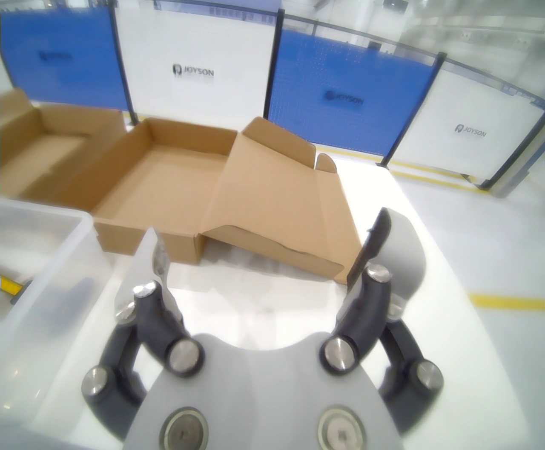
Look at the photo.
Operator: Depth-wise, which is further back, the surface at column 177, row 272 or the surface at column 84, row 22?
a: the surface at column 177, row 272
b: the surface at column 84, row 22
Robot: b: the surface at column 84, row 22
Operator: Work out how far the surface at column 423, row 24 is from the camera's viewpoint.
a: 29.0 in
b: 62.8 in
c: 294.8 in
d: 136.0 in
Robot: b: 62.8 in
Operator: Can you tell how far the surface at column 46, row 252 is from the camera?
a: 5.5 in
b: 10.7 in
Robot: b: 10.7 in
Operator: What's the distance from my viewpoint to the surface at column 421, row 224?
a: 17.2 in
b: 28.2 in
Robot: a: 17.2 in
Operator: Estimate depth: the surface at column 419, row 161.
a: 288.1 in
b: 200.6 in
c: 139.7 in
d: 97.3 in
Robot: d: 97.3 in
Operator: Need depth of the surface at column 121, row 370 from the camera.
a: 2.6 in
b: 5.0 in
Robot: a: 2.6 in
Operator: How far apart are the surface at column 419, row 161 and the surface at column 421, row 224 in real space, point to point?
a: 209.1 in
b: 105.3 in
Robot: b: 105.3 in
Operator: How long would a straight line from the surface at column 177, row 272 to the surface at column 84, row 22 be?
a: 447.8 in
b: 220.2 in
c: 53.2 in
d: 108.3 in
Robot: d: 108.3 in
